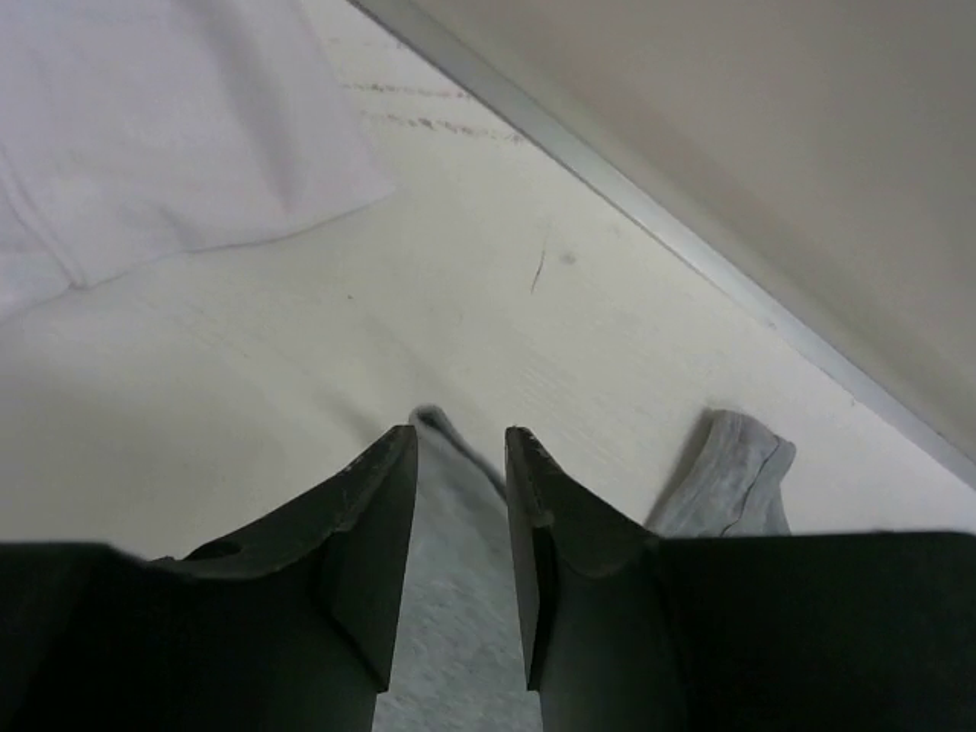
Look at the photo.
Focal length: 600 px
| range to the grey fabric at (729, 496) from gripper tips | 239 millimetres. |
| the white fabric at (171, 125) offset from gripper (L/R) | 121 millimetres to the left. |
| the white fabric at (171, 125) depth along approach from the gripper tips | 151 millimetres. |
